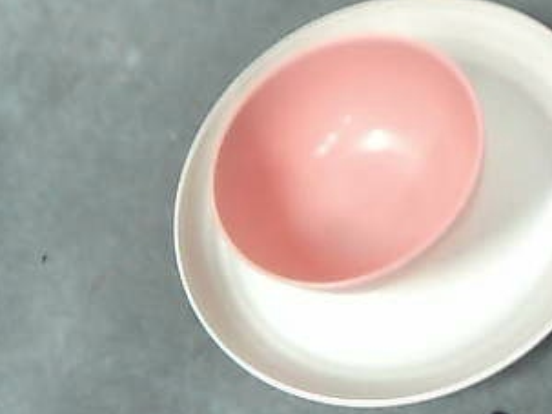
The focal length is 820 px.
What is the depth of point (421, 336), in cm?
35.8
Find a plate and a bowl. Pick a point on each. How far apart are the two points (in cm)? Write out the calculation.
Plate: pixel (416, 336), depth: about 36.0 cm
Bowl: pixel (352, 150), depth: about 40.7 cm
Gap in the image plane: about 8.9 cm
Depth gap = 40.7 - 36.0 = 4.7 cm
Total distance = sqrt(gap in the image plane^2 + depth gap^2) = sqrt(8.9^2 + 4.7^2) = 10.1 cm
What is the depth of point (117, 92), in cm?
49.6
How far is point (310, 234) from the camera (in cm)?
39.1
